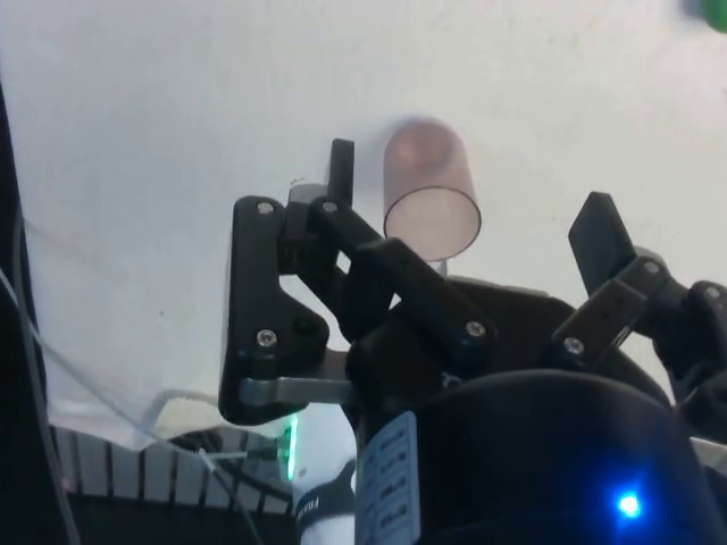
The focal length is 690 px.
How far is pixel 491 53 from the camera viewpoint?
49.3cm

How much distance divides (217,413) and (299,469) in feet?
0.46

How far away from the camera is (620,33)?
1.585 ft

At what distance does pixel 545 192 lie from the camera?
0.58 m

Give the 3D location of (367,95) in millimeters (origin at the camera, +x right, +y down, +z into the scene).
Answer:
(1, -141, 515)

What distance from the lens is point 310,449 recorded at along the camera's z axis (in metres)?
0.68

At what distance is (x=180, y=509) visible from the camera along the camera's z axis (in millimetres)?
934

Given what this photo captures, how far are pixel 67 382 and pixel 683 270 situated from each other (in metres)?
0.63

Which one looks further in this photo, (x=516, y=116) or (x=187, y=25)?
(x=516, y=116)

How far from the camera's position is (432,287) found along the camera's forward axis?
148mm

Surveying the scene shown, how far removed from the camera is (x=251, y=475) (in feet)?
2.88

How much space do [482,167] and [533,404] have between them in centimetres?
46.5

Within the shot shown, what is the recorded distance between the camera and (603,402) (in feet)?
0.38

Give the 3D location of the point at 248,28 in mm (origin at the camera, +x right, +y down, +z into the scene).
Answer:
(-81, -177, 481)

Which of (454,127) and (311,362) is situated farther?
(454,127)

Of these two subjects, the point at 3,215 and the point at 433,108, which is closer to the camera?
the point at 433,108

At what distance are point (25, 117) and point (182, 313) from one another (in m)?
0.23
